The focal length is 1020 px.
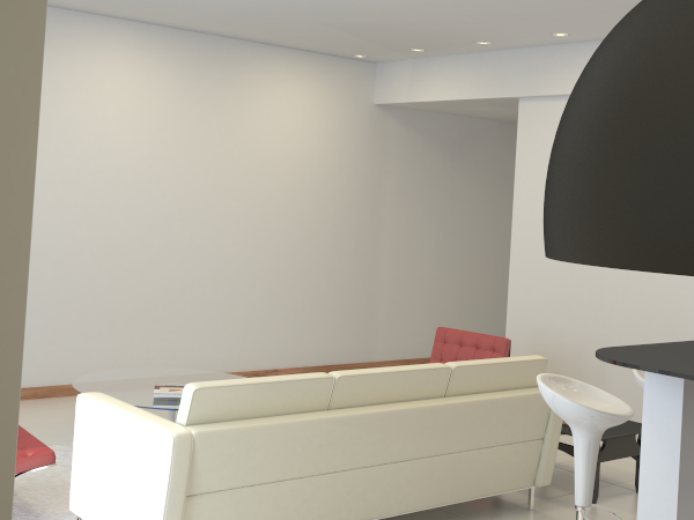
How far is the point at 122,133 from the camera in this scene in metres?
8.78

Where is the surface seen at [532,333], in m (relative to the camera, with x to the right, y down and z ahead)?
(1.61, 0.63, 8.89)

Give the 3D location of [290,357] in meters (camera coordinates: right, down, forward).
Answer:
(-0.54, 0.94, 10.09)

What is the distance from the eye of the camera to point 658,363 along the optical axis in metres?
3.92

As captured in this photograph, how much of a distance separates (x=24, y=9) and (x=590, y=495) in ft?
11.0

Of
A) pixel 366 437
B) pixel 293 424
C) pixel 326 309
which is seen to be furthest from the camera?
pixel 326 309

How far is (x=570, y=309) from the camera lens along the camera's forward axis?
855cm

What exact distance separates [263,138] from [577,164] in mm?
8452

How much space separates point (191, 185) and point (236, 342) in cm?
155

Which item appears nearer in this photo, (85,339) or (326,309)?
(85,339)

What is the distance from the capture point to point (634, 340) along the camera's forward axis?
805 centimetres

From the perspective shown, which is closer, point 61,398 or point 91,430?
point 91,430

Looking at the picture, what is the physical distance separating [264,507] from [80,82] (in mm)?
4858

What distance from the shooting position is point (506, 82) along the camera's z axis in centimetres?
902

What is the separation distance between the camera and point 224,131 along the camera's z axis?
30.8 ft

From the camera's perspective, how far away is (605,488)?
6693mm

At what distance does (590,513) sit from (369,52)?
5.19 metres

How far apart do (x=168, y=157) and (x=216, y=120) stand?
0.60 metres

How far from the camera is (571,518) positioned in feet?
19.7

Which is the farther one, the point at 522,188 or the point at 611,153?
the point at 522,188

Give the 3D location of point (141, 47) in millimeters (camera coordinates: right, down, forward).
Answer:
(-1772, -1835, 8819)

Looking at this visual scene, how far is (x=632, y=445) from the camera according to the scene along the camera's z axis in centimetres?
652

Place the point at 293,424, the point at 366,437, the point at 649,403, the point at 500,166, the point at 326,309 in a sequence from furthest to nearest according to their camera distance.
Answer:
1. the point at 500,166
2. the point at 326,309
3. the point at 366,437
4. the point at 293,424
5. the point at 649,403
